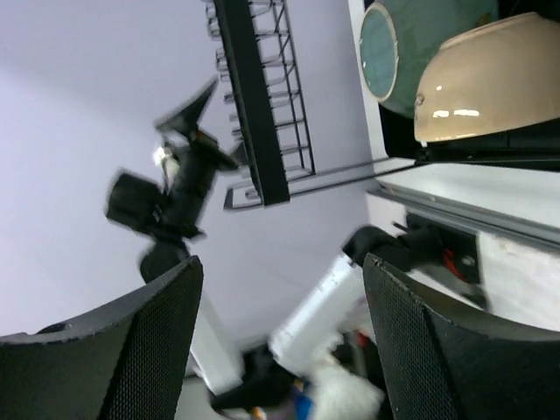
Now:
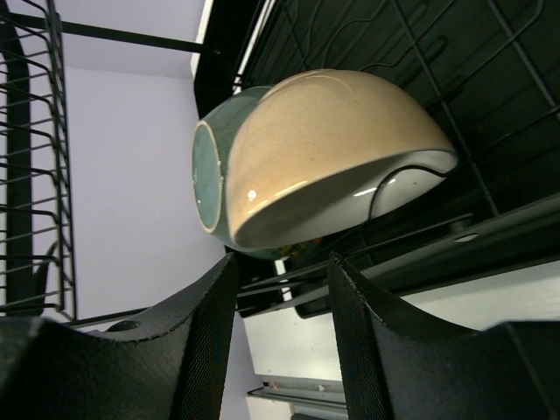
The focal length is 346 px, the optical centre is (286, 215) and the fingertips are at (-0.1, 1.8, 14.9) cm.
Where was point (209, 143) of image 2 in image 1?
[384, 25]
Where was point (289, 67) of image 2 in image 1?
out of view
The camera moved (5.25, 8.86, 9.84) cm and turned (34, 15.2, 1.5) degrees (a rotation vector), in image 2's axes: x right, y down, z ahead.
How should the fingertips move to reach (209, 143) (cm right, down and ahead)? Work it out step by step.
In image 1: (384, 25)
Lens distortion: small
Corrected for the turn = (384, 25) rotated by (-34, -15.2, -1.5) degrees = (280, 249)
Disparity in y = 249 - 143 = 106 px
Pixels from centre = 249 - 215 = 34 px
Depth = (focal length · move down - pixels from centre · move ahead) / disparity = (346 · 8.86 - 34 · 9.84) / 106 = (3065.56 - 334.56) / 106 = 2731 / 106 = 25.8 cm
Right of the camera = (x - centre x) · depth / focal length = (209 - 286) · 25.8 / 346 = -5.7 cm
Down from the camera = (y - centre y) · depth / focal length = (143 - 215) · 25.8 / 346 = -5.4 cm
Offset = (right, down, depth) - fingertips = (-5.7, -5.4, 25.8) - (-0.1, 1.8, 14.9) = (-5.6, -7.2, 10.9) cm
Is that point where the fingertips would close? no
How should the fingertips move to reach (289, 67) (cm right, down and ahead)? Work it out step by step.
In image 1: out of view, so can't triangulate
Estimated depth ≈ 34.1 cm
Right of the camera = (x - centre x) · depth / focal length = (289 - 286) · 34.1 / 346 = 0.3 cm
Down from the camera = (y - centre y) · depth / focal length = (67 - 215) · 34.1 / 346 = -14.6 cm
Offset = (right, down, depth) - fingertips = (0.3, -14.6, 34.1) - (-0.1, 1.8, 14.9) = (0.4, -16.4, 19.2) cm
Is that point where the fingertips would close? no
